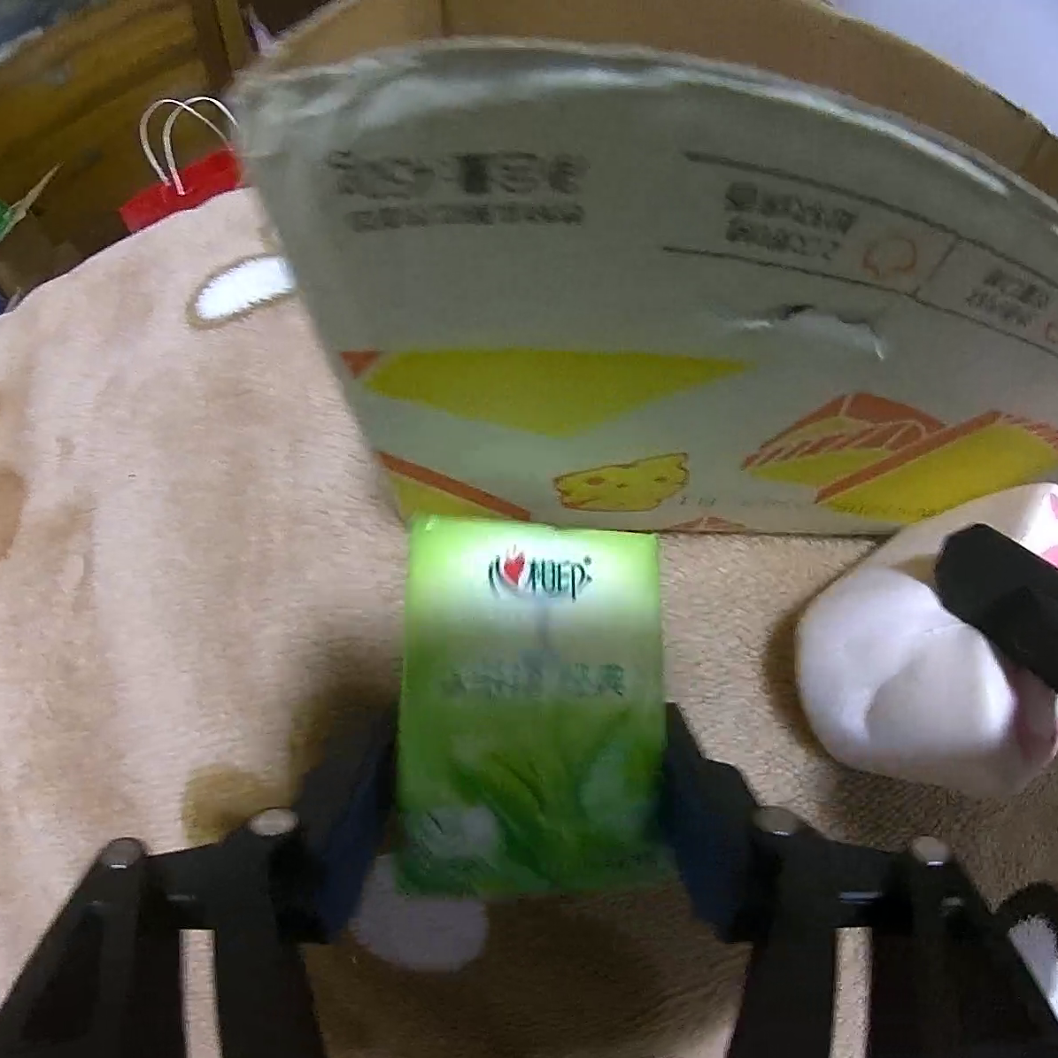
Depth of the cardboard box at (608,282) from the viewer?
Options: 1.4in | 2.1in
2.1in
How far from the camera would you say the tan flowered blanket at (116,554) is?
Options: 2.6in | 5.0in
5.0in
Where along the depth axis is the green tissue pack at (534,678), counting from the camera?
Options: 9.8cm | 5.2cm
9.8cm
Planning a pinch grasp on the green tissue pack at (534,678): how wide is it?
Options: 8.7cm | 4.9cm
4.9cm
